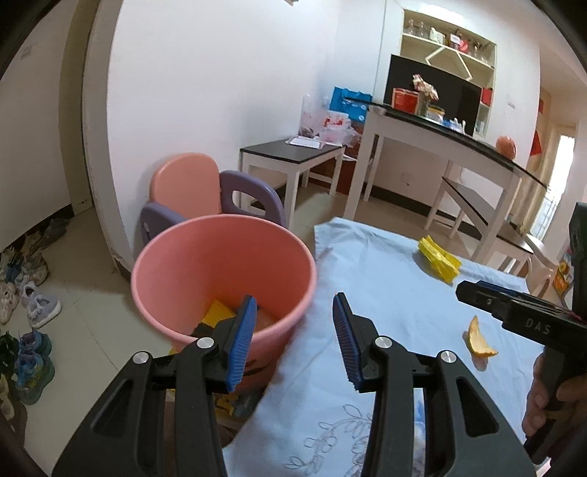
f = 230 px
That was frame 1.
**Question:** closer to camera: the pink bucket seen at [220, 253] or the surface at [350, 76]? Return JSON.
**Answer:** {"result": "pink bucket seen at [220, 253]"}

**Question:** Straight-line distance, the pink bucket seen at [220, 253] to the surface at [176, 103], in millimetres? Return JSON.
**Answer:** {"result_mm": 588}

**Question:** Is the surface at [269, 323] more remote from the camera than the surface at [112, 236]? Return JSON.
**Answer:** {"result": false}

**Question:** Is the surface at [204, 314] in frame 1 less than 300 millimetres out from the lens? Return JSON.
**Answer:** {"result": false}

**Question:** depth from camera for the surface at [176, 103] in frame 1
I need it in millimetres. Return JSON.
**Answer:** {"result_mm": 570}

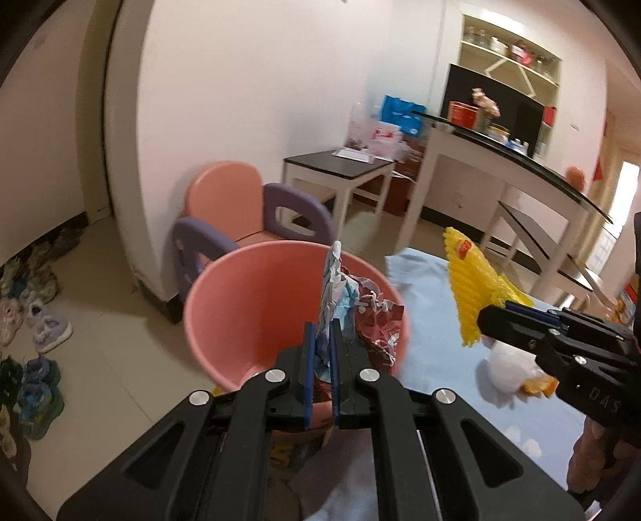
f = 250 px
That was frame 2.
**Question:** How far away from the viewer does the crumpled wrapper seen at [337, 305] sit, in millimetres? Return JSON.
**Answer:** {"result_mm": 123}

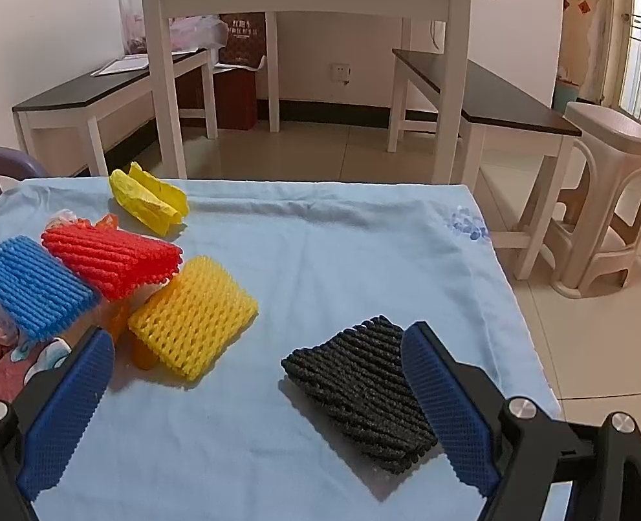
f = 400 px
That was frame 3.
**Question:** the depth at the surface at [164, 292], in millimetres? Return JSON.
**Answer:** {"result_mm": 235}

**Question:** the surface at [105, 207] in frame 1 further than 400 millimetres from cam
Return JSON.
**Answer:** {"result": true}

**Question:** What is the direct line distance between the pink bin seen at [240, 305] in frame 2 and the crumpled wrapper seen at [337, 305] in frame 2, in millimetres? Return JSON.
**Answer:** {"result_mm": 226}

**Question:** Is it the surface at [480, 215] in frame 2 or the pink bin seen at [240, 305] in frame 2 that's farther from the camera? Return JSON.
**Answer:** {"result": "surface at [480, 215] in frame 2"}

